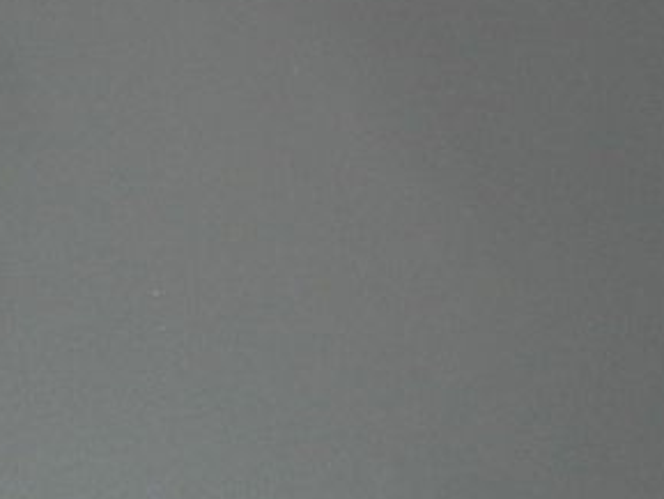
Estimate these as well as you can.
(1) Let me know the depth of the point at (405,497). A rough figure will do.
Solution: 368 millimetres
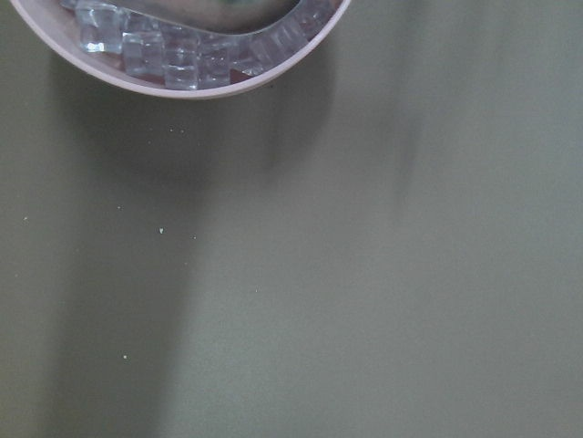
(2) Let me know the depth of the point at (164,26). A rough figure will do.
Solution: 257 millimetres
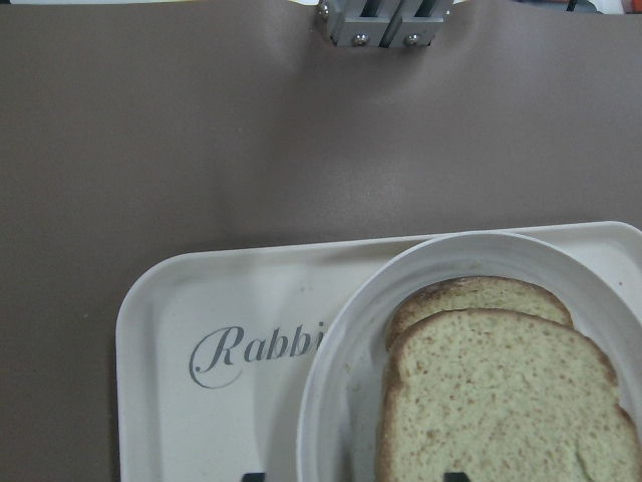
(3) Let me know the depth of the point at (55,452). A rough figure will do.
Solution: 203 millimetres
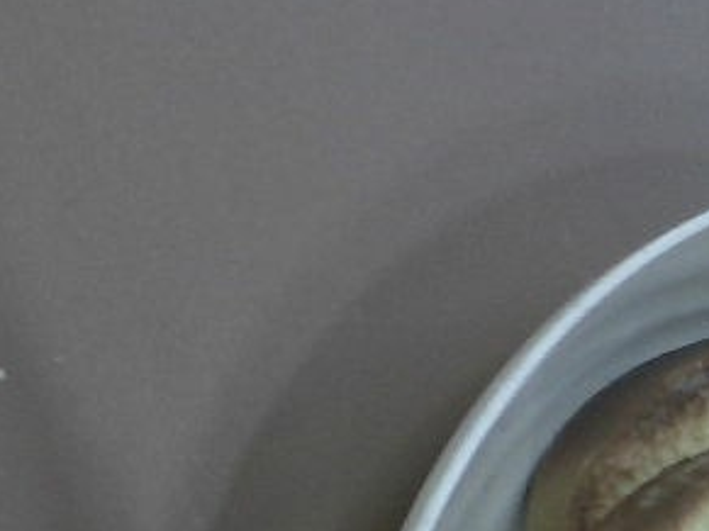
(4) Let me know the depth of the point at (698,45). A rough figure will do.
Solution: 211 millimetres
